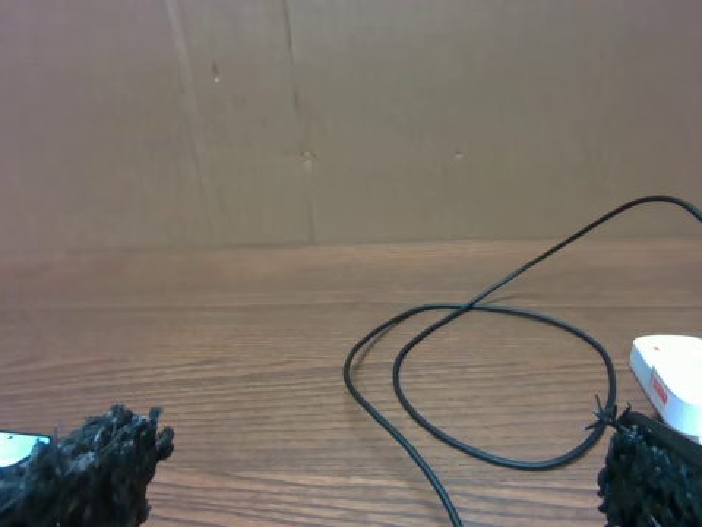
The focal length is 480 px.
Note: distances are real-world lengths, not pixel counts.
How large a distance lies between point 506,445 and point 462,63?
0.417 m

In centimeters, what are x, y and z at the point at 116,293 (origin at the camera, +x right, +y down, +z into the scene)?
(-27.8, 3.6, 58.5)

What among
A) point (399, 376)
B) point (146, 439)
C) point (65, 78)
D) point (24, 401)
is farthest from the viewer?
point (65, 78)

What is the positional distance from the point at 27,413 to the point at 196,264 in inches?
10.78

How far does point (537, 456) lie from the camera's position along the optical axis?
30.3 cm

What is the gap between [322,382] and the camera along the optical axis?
15.57 inches

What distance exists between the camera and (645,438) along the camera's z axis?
79 millimetres

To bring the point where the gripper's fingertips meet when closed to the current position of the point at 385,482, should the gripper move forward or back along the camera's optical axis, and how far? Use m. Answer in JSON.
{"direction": "forward", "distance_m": 0.206}

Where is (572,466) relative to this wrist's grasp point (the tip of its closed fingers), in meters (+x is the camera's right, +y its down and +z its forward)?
(0.135, 0.095, 0.198)

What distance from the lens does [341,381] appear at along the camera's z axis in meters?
0.395

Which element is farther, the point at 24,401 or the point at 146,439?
the point at 24,401

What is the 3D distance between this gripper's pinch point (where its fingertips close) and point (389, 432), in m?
0.225

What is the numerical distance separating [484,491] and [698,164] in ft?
1.600

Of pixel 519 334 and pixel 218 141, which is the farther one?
pixel 218 141

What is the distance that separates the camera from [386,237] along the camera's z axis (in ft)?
2.096

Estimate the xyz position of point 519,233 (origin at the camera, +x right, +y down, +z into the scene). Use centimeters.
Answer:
(22.1, -3.9, 60.5)

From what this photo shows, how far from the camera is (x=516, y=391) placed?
0.359 m

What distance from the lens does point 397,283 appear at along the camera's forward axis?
53.6 cm

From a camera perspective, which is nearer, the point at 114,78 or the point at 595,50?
the point at 595,50

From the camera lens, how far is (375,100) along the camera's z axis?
22.40 inches

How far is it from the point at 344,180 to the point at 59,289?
38.1cm

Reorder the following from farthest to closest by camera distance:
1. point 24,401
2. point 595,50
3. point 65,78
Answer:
point 65,78
point 595,50
point 24,401

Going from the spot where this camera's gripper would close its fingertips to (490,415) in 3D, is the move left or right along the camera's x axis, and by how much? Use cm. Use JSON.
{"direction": "right", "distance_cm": 9.6}

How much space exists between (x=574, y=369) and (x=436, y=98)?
345 millimetres

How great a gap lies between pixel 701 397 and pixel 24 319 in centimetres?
63.8

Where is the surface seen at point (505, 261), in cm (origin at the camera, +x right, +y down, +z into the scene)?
(18.6, -0.3, 55.7)

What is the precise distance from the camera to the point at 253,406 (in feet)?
1.246
